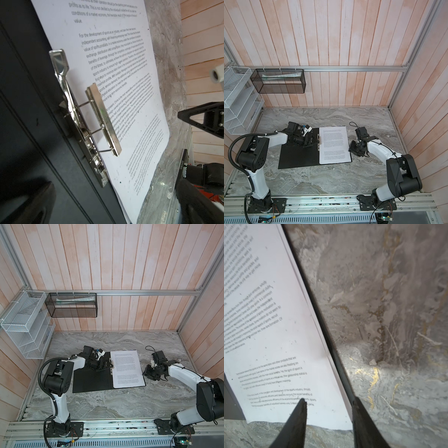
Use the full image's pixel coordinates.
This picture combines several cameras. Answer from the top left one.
How far in front of the tool tip does the metal clip located at 103,120 sit along the gripper's axis, ignoring sideways offset? Answer in a sentence. Along the gripper's pointing direction, the metal clip located at 103,120 lies ahead of the fingertips by 34 millimetres.
The metal clip located at 103,120 — how much sideways and how much up or down to line up? Answer in a sentence. In the plane normal to the approach direction, the tool must move to align with the metal clip located at 103,120 by 10 millimetres to the left and 36 millimetres up.
